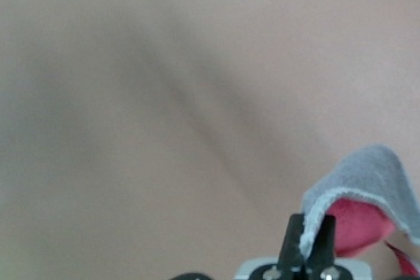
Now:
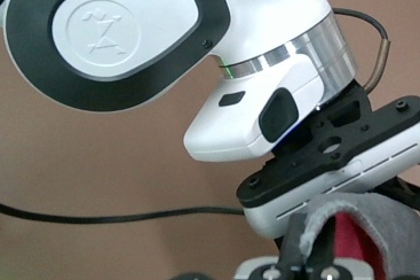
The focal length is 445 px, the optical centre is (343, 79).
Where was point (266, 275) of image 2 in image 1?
on the gripper
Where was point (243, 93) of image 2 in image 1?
moved
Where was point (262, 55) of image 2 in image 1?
moved
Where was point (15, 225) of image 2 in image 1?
out of view
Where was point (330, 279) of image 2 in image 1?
on the gripper
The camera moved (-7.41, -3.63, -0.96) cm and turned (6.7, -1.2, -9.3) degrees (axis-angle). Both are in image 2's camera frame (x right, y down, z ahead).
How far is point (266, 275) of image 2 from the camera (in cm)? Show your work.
Match in image 1: it moves with the camera, so can't triangulate
Estimated depth ≈ 11.6 cm
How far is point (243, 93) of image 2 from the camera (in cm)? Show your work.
Match in image 1: it moved, so can't triangulate
Estimated depth ≈ 28.0 cm
